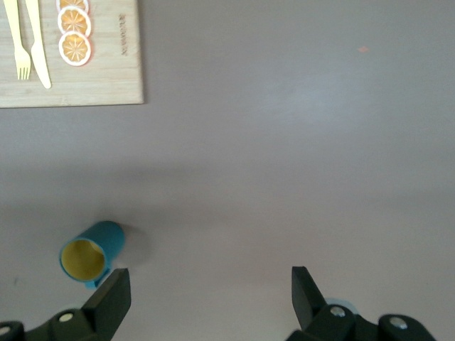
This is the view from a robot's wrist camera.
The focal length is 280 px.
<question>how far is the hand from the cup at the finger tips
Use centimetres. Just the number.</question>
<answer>44.3</answer>
